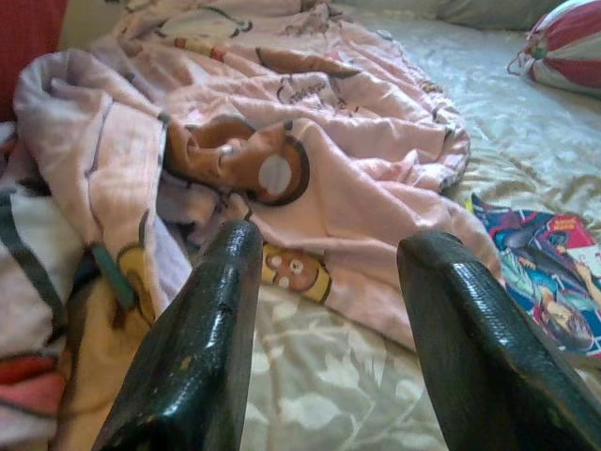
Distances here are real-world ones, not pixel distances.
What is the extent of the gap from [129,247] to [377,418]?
0.673 feet

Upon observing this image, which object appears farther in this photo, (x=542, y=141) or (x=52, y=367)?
(x=542, y=141)

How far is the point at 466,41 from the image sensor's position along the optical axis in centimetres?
114.6

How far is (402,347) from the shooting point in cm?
30.9

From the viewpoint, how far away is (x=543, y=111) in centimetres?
79.5

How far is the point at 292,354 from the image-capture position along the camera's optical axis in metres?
0.297

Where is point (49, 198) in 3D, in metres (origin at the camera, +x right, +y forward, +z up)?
(-0.186, 0.274, 0.021)

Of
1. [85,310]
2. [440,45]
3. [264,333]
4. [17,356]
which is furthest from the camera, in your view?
[440,45]

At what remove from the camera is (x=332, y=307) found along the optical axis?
12.96 inches

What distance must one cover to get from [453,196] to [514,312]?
1.467ft

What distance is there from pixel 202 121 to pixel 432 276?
15.96 inches

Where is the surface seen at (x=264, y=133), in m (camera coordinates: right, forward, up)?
(-0.041, 0.388, 0.096)

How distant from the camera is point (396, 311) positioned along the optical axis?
0.318m

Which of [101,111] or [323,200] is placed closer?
[101,111]

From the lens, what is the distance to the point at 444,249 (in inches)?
3.49

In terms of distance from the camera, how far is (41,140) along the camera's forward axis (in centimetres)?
29.3

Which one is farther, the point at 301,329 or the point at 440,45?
the point at 440,45

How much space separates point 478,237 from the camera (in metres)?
0.358

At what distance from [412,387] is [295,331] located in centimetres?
10.0

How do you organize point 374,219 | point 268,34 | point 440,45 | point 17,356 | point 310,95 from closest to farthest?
point 17,356 < point 374,219 < point 310,95 < point 268,34 < point 440,45

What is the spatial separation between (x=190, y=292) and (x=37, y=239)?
23.7 centimetres

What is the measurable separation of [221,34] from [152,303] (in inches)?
30.70

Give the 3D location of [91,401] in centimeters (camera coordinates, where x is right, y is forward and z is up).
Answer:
(-13.1, 23.1, -10.7)
